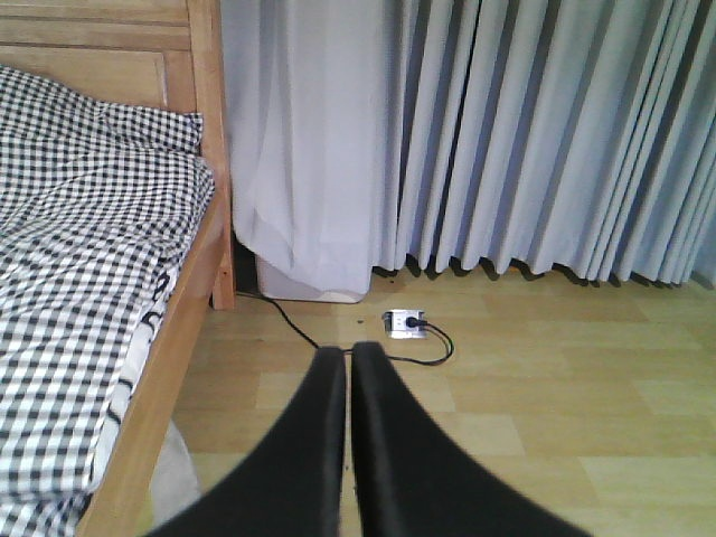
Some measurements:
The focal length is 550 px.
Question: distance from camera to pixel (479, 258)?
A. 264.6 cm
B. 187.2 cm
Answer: B

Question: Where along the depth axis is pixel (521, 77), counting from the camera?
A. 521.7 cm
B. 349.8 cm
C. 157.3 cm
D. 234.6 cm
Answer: C

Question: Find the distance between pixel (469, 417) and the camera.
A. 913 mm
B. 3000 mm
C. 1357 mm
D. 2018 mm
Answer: C

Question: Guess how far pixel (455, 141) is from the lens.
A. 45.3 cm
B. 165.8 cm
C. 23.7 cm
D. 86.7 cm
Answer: B

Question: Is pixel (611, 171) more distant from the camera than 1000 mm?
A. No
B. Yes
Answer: B

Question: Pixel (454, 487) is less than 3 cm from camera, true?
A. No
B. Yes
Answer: A

